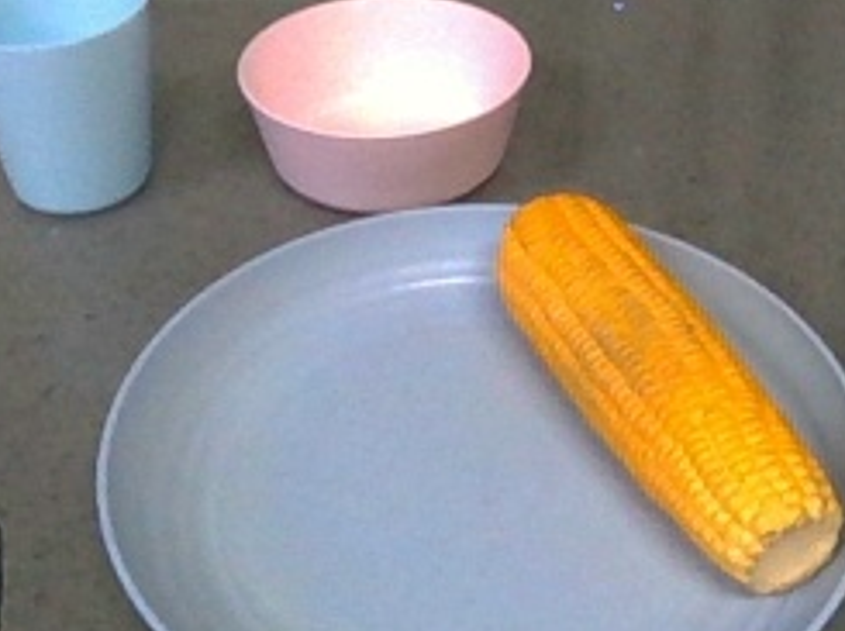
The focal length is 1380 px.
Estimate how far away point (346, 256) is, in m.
0.487
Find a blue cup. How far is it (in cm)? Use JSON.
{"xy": [53, 84], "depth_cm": 51.2}
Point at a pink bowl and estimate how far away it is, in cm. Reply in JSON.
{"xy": [388, 91], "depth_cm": 61.1}
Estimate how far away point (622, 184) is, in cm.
57.0
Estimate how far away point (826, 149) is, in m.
0.591
